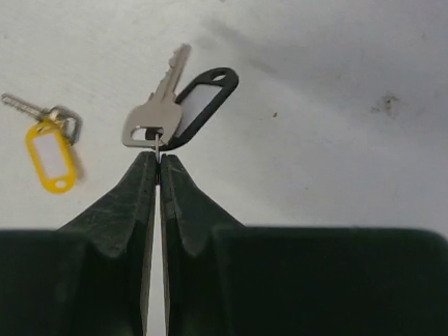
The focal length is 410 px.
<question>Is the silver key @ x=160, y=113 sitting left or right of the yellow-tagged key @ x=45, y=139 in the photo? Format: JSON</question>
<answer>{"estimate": "right"}</answer>
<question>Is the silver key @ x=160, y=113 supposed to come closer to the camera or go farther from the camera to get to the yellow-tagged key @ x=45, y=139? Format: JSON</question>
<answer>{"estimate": "farther"}</answer>
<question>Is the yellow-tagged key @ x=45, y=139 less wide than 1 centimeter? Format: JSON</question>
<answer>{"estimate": false}</answer>
